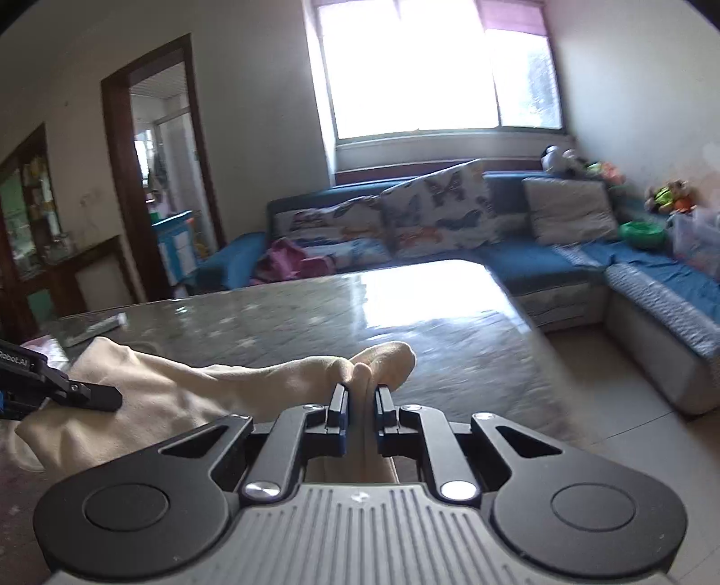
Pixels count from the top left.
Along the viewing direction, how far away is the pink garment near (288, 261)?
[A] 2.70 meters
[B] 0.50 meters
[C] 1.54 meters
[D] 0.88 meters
C
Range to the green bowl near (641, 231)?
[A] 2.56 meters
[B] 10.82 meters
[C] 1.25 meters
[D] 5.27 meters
C
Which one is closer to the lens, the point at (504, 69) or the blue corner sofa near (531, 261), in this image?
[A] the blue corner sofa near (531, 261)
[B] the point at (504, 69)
A
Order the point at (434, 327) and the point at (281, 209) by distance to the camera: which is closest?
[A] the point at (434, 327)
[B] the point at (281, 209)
A
